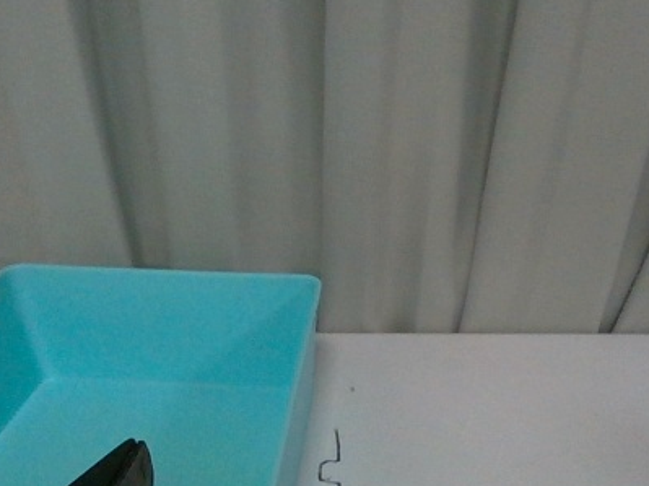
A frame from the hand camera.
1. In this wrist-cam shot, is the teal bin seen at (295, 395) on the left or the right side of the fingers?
It's left for the teal bin seen at (295, 395).
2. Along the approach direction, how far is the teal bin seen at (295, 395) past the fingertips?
That'd be 21.6 centimetres.
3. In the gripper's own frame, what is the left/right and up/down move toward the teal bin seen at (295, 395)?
The gripper should go 3.6 centimetres left and 15.7 centimetres down.
